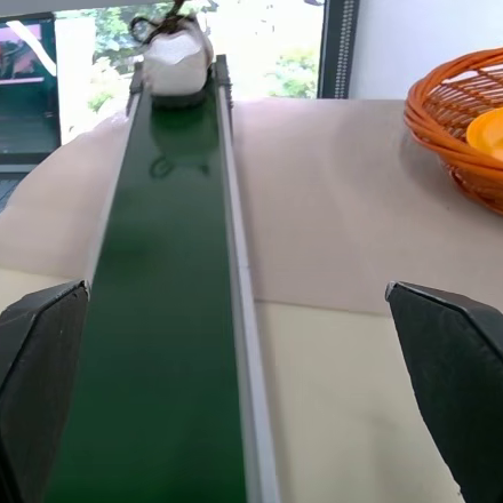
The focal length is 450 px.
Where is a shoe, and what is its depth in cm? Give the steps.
Position in the image: (177, 50)
Edge pixels: (143, 63), (211, 46)
Apparent size = √((211 − 143)² + (63 − 46)²) = 70 px
Real size ≈ 7.0 cm
Depth = focal length × real size ÷ apparent size = 450 × 7.0 ÷ 70 = 45.0 cm
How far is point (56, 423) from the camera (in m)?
0.079
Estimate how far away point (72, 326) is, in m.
0.092
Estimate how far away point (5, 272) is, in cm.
35.1
